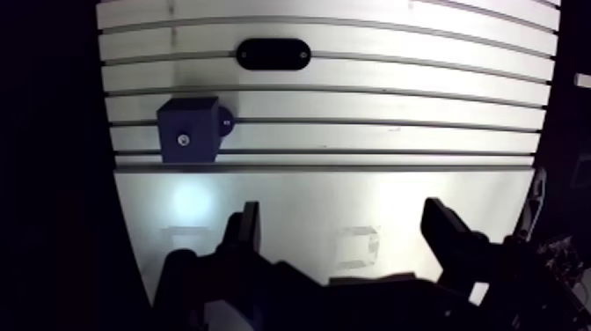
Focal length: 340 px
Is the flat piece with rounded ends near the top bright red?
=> No, it's black.
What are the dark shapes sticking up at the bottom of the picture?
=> They look like the fingers of the gripper.
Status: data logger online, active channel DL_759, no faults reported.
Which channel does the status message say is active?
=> The active channel is DL_759.
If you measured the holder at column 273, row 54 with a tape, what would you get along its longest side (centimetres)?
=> 11.0 cm.
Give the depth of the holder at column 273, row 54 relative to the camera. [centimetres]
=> 45.2 cm.
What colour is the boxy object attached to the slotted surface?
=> Dark blue or purple.
